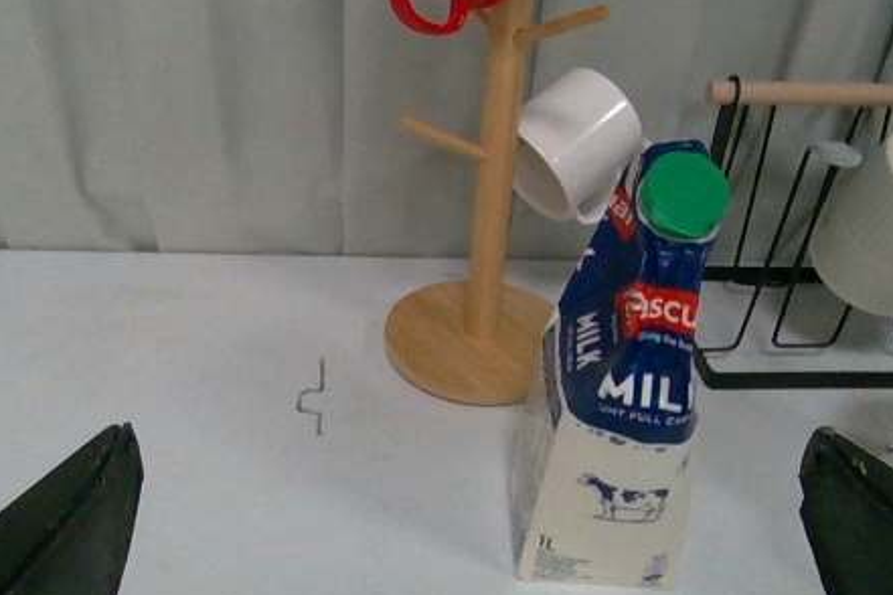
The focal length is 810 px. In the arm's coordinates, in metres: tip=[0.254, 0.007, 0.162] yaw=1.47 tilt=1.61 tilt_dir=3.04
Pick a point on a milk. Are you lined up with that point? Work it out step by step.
Milk: pixel (626, 393)
Where the gripper would land if it went straight down: below the image
Error right in the image ≈ 0.088 m
Error up in the image ≈ 0.165 m
Image right, in the arm's axes = (cos(yaw), sin(yaw)) = (cos(1.47), sin(1.47)) = (0.101, 0.995)
Image up, in the arm's axes = (-sin(yaw), cos(yaw)) = (-0.995, 0.101)
Move = error right × image right + error up × image up = 0.088 × (0.101, 0.995) + 0.165 × (-0.995, 0.101) = (-0.155, 0.104) m
Goal = tip + move = (0.254, 0.007) + (-0.155, 0.104) = (0.099, 0.111) m
Distance to move = √((-0.155)² + 0.104²) = 0.187 m
Lined up (within 0.02 m)? 0.187 ≥ 0.02, so no
